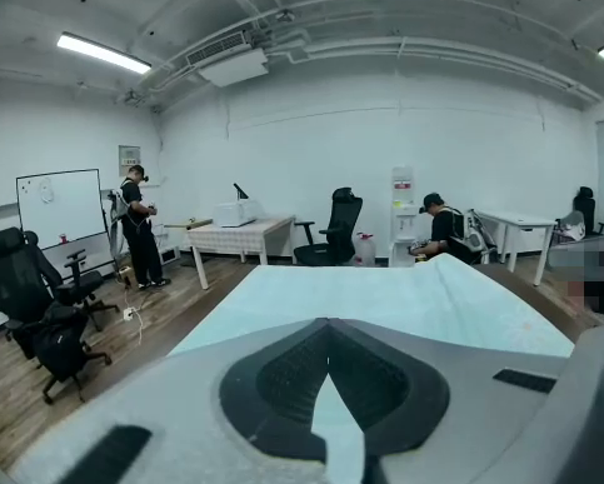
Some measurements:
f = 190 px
| which nearer the spot at column 156, row 235 vs the spot at column 377, row 299 | the spot at column 377, row 299 |
| distance between the spot at column 283, row 215 and the spot at column 176, row 221 | 2.25 m |
| camera depth of the spot at column 303, row 164 | 2.42 m |
| straight-line distance the spot at column 443, row 120 to the spot at column 469, row 174 | 0.79 m |
| the spot at column 469, row 174 z distance from camera | 1.79 m |
| distance to the spot at column 176, row 221 minus distance to the spot at column 283, row 215 | 0.67 m |
